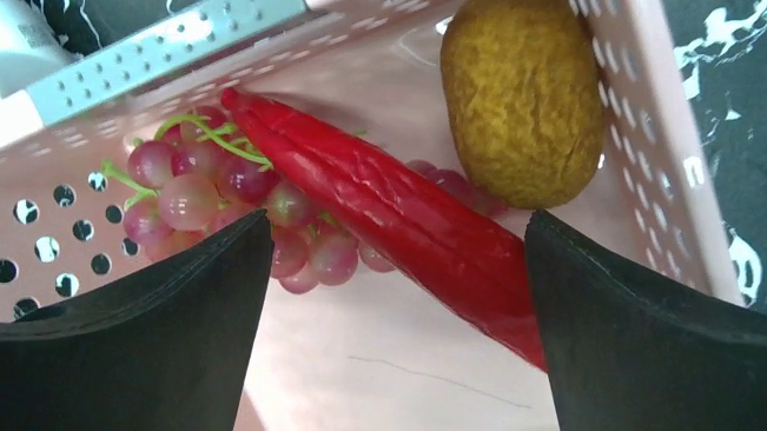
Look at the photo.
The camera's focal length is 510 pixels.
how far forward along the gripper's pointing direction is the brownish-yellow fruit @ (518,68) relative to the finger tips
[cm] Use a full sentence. In the pointing direction, the distance still to close between the jaws and the brownish-yellow fruit @ (518,68) is 1.7 centimetres.
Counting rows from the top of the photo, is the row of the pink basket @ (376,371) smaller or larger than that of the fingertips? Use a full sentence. The row number is larger for the pink basket @ (376,371).
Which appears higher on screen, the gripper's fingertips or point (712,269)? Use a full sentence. The gripper's fingertips are higher in the image.
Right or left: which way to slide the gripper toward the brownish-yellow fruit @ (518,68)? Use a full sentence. With respect to the fingers, the brownish-yellow fruit @ (518,68) is located on the right.
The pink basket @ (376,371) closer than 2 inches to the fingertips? No.
